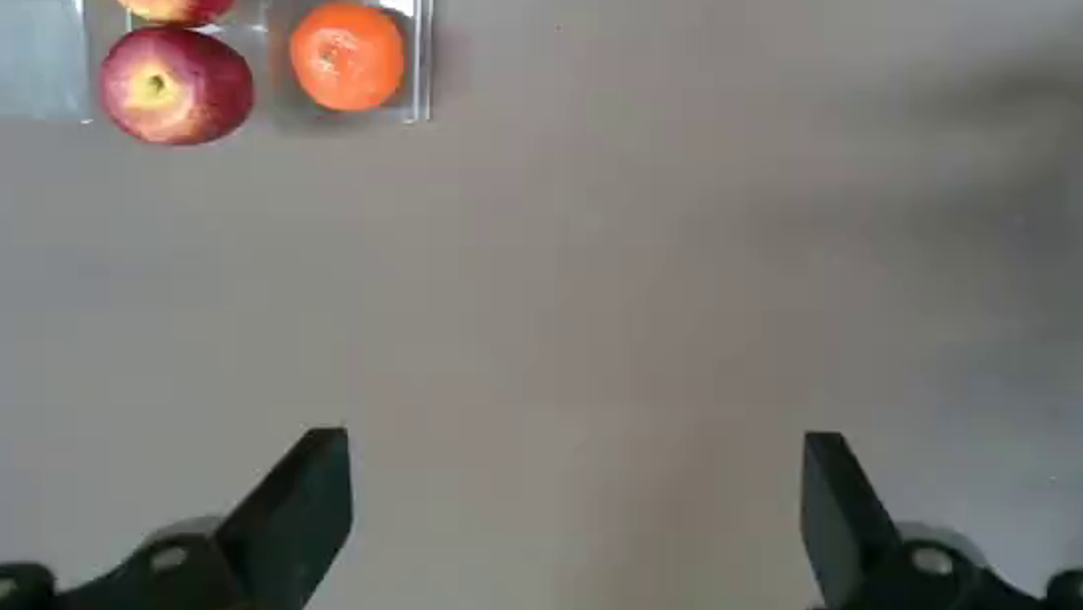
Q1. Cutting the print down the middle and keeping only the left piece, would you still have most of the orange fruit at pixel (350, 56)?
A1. yes

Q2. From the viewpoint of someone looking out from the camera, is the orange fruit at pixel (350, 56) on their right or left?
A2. left

